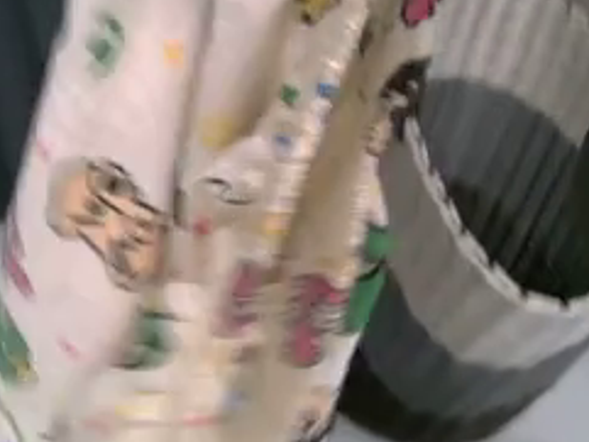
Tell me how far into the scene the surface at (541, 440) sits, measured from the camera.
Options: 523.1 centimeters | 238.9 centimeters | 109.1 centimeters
109.1 centimeters
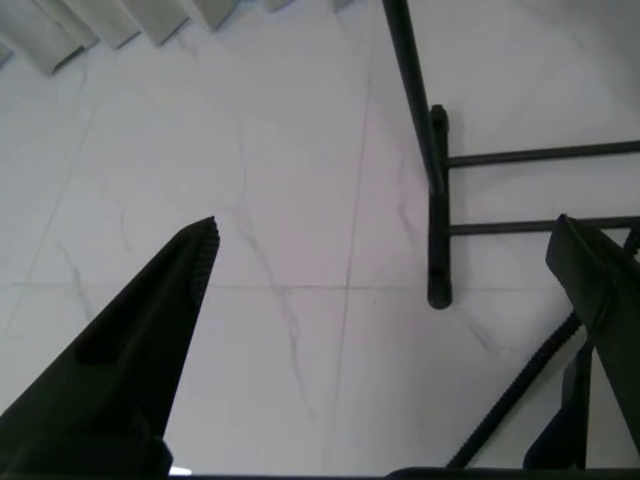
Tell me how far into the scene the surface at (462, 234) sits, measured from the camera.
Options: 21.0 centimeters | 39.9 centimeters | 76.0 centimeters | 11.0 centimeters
76.0 centimeters
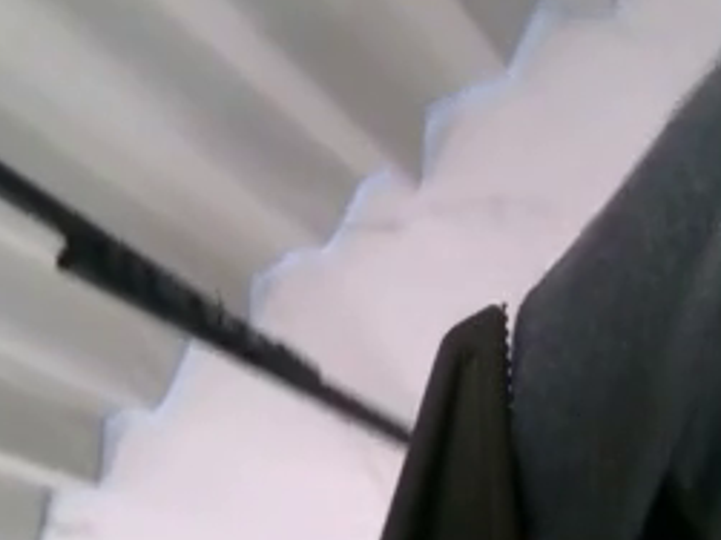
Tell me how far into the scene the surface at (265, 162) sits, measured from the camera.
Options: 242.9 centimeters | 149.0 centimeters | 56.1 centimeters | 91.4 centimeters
149.0 centimeters
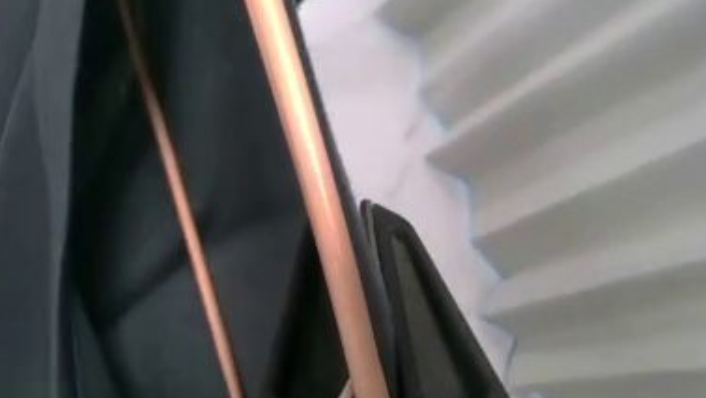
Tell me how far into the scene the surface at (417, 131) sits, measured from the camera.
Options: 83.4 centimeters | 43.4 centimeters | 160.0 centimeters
160.0 centimeters
